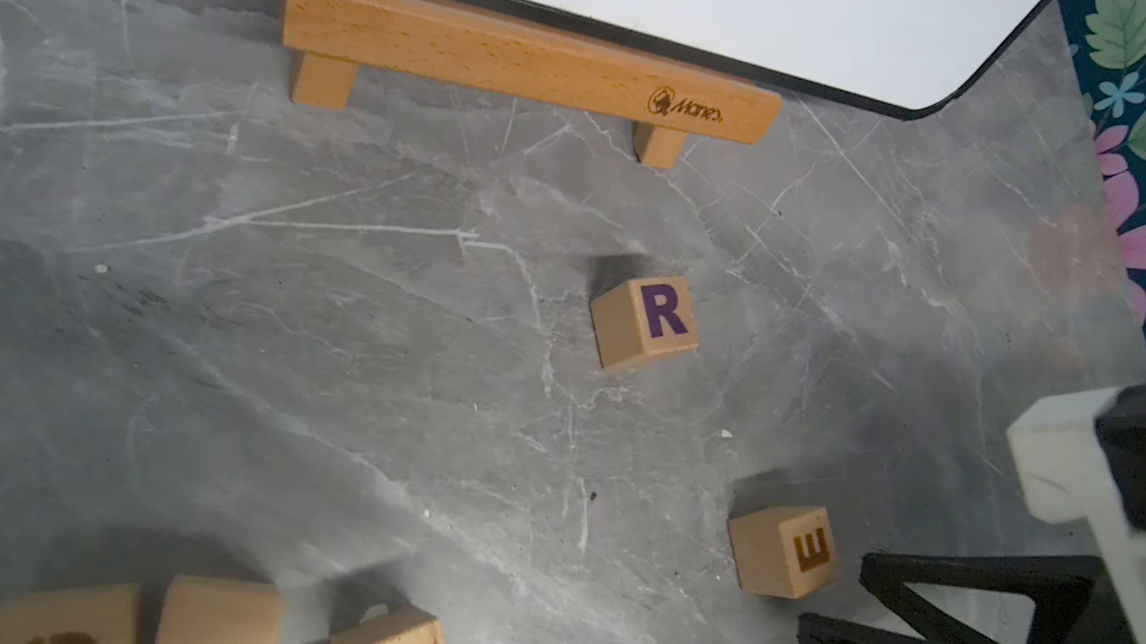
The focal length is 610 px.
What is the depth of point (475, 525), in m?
0.227
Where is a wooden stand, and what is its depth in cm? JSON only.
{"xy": [352, 24], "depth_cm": 18.1}
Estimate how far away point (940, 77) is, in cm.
28.5
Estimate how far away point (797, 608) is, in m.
0.287
